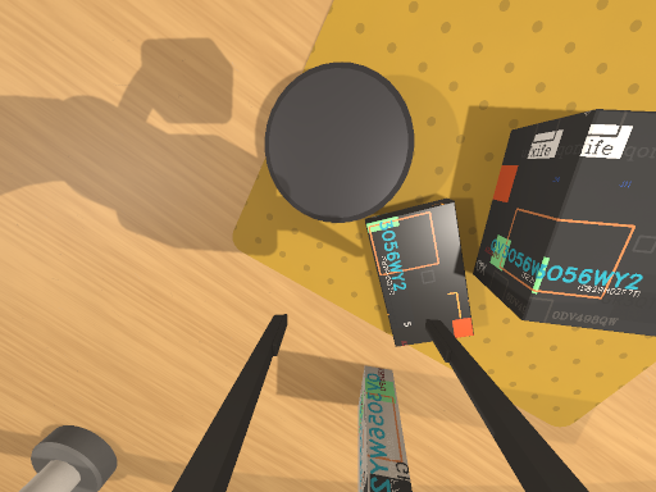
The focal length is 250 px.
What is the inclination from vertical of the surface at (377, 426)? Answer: around 0 deg
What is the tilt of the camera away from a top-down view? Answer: around 19 deg
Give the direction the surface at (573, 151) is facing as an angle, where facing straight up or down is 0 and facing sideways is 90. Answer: around 90 deg
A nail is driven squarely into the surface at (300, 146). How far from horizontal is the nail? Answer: around 90 deg
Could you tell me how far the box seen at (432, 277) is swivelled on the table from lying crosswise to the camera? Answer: around 74 deg
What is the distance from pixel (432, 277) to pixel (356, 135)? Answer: around 11 cm
